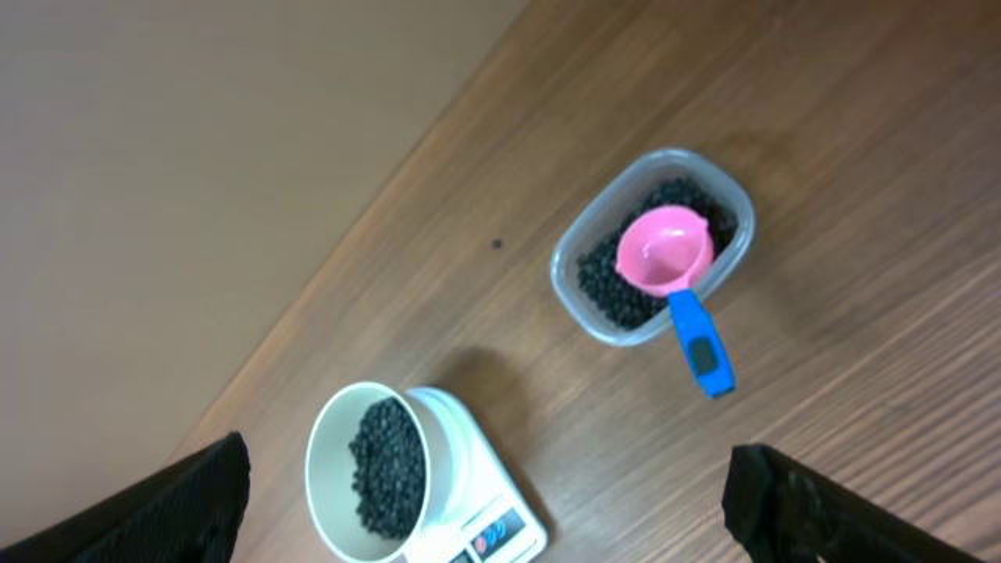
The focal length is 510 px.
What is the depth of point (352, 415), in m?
0.551
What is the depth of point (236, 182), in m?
0.573
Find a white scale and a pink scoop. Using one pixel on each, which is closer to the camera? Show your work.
White scale: at (488, 530), depth ~ 49.3 cm
Pink scoop: at (665, 244), depth ~ 43.2 cm
Compare the depths: 43.2 < 49.3
Closer to the camera: pink scoop
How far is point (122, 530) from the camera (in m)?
0.063
